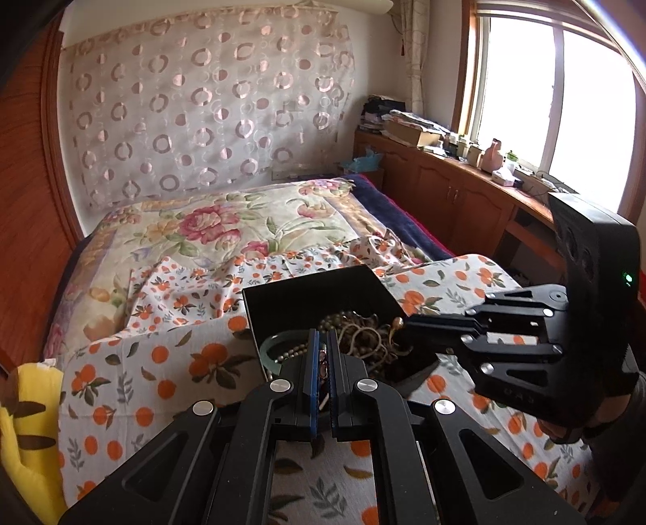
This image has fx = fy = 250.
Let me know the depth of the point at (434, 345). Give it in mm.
Depth: 145 mm.

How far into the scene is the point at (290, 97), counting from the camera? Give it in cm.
Depth: 154.9 cm.

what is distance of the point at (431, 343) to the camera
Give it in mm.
It's roughly 147 mm from the lens.

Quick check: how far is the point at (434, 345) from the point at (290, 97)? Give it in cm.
Somewhere around 201.2 cm.

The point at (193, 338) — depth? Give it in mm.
I'd say 231 mm.

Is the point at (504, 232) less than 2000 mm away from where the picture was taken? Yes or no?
yes

